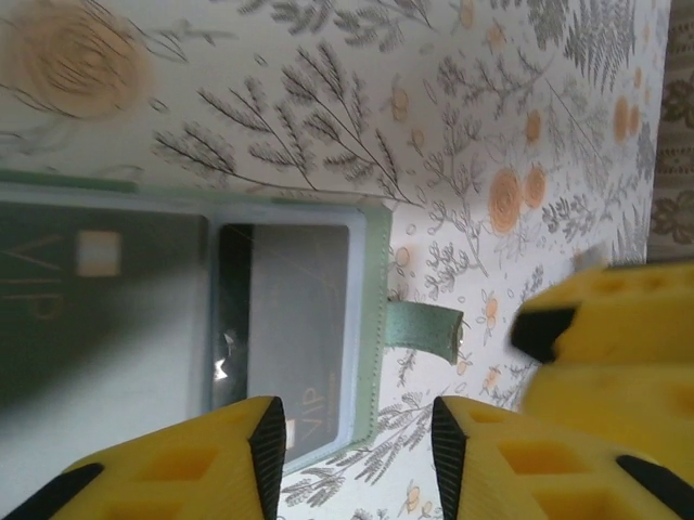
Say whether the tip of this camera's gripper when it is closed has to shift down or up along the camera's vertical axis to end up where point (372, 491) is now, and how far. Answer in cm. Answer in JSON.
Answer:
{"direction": "down", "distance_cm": 7.7}

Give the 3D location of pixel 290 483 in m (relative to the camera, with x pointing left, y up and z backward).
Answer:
(0.024, -0.089, -0.167)

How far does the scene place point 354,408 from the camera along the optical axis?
0.610 feet

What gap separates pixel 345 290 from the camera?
169 mm

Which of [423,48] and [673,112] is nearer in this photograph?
[423,48]

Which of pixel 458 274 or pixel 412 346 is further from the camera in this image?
pixel 458 274

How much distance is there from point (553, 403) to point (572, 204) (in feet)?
0.925

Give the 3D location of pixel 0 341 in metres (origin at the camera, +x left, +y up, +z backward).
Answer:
(0.078, -0.018, -0.093)

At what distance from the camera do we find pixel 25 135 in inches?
3.87

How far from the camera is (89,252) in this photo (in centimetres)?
10.2

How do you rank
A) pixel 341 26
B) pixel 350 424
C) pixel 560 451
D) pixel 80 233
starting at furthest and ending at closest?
pixel 350 424, pixel 341 26, pixel 80 233, pixel 560 451

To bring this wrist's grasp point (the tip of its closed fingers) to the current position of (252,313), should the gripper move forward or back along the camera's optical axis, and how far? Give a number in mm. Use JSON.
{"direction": "forward", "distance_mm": 42}

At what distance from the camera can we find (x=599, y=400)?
82 mm

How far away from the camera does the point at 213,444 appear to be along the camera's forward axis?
0.070 m

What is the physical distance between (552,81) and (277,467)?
0.956 feet

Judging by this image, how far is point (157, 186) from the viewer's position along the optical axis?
4.71 inches

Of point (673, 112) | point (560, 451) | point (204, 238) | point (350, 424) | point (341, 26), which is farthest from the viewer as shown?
point (673, 112)

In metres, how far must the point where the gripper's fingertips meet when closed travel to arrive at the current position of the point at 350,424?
0.100

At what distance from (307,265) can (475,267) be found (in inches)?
4.91

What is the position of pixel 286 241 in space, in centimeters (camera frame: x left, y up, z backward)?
(2.2, 0.7, -14.3)

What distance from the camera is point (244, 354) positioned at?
0.445ft

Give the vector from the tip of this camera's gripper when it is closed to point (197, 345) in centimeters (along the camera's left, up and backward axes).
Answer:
(4.7, 0.9, -3.0)

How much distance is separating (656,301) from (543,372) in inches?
1.61

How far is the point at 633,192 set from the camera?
436 millimetres

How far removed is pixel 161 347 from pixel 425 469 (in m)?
0.175

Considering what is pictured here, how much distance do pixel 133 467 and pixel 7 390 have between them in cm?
5.6

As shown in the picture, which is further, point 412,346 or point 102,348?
point 412,346
